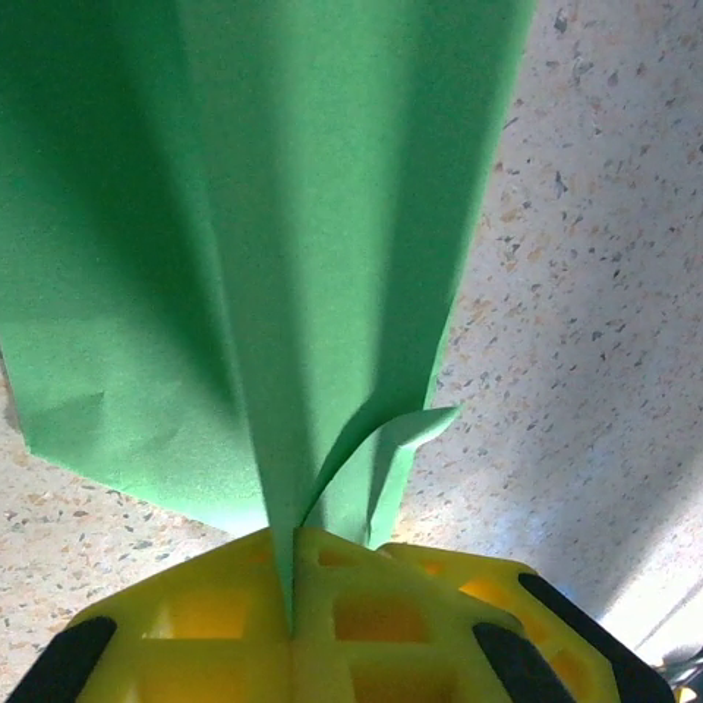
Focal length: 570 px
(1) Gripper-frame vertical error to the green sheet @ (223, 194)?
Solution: up by 5.3 cm
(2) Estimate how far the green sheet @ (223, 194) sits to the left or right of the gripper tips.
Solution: left by 1.2 cm
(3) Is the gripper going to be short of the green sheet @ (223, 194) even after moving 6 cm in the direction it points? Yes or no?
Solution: no
